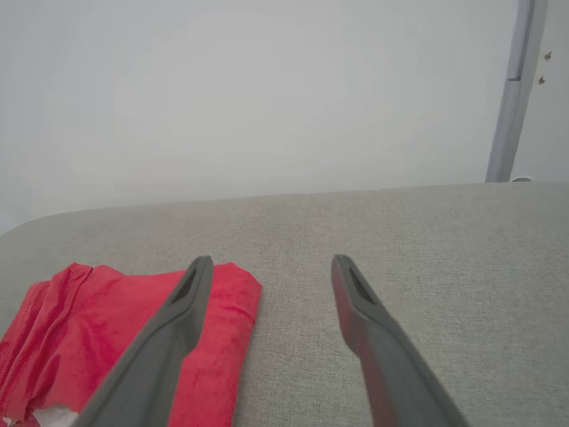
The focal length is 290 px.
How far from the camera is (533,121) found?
522 millimetres

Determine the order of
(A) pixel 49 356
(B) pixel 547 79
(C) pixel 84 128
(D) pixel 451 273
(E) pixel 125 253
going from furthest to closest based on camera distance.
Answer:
(C) pixel 84 128
(B) pixel 547 79
(E) pixel 125 253
(D) pixel 451 273
(A) pixel 49 356

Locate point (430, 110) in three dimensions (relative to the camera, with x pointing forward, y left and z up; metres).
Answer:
(0.522, -0.254, 0.180)

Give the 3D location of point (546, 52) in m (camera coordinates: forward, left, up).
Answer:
(0.470, -0.417, 0.256)

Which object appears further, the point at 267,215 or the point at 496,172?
the point at 496,172

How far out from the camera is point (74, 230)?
48.2 cm

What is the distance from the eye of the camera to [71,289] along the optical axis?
0.25 meters

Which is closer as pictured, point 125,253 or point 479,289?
point 479,289

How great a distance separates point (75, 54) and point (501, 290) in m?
0.77

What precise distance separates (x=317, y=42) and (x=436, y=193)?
12.30 inches

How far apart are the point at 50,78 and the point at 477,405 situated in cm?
84.8

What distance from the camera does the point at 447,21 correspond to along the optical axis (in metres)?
0.45

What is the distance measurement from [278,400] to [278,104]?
1.600 ft

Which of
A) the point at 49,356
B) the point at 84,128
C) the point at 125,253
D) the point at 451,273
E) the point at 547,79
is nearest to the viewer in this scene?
the point at 49,356

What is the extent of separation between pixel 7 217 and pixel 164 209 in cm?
78.6

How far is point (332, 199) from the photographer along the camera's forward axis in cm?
40.9

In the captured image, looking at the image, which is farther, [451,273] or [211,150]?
[211,150]

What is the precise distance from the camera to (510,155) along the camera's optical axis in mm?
548

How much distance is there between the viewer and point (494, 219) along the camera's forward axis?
326mm

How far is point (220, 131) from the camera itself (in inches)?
23.58

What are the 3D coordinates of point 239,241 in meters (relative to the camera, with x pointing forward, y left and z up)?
(0.353, 0.055, -0.034)

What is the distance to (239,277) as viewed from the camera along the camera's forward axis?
0.819ft

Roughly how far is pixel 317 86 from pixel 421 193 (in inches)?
10.60
